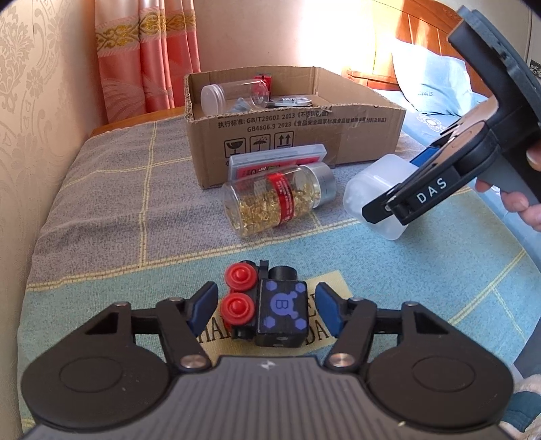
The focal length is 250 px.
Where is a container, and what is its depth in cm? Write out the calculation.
Pixel: (260, 202)
Edges: (272, 170), (287, 221)
Size in pixels = sqrt((287 - 272)**2 + (221 - 170)**2) = 53 px
Real size ~ 4.2 cm
Depth = focal length * real size / size in pixels = 250 * 4.2 / 53 = 19.8 cm
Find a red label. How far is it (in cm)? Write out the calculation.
Pixel: (277, 179)
Edges: (276, 172), (289, 220)
Size in pixels = sqrt((289 - 276)**2 + (220 - 172)**2) = 50 px
Real size ~ 3.9 cm
Depth = focal length * real size / size in pixels = 250 * 3.9 / 50 = 19.5 cm
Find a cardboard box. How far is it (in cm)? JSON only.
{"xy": [357, 126], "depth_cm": 24.4}
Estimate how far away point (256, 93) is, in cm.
34.6
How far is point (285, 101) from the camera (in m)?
0.37
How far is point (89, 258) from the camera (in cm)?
18.0
